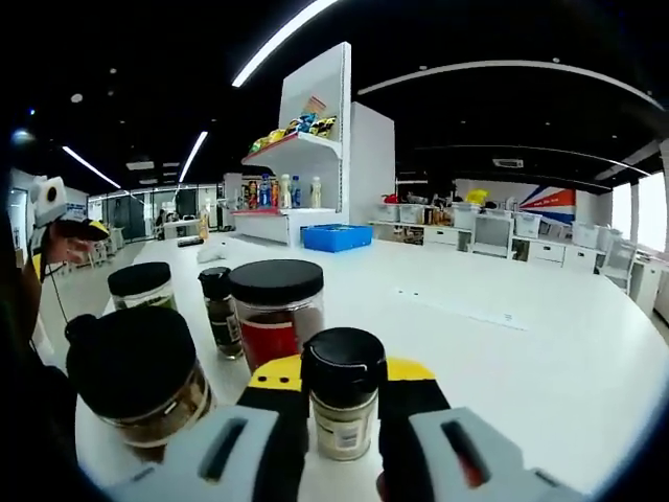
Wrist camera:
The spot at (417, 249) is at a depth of 941 millimetres.
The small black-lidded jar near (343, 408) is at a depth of 87 millimetres.
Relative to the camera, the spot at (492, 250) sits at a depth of 1822 millimetres.
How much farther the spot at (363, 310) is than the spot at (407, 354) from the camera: 129 millimetres.
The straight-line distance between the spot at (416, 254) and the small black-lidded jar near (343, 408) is 795 millimetres.
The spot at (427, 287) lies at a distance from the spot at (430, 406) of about 453 millimetres.
